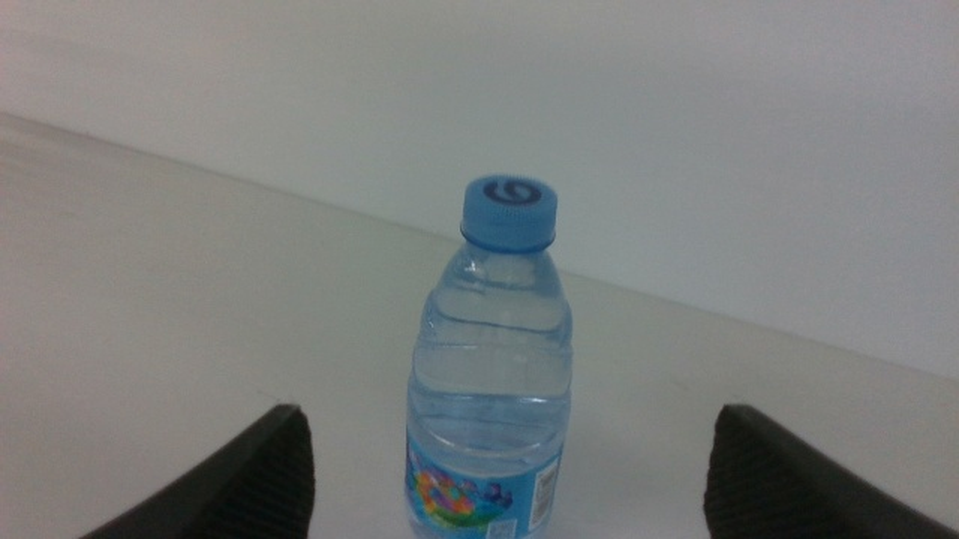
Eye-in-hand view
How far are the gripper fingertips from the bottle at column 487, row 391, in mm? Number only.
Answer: 131
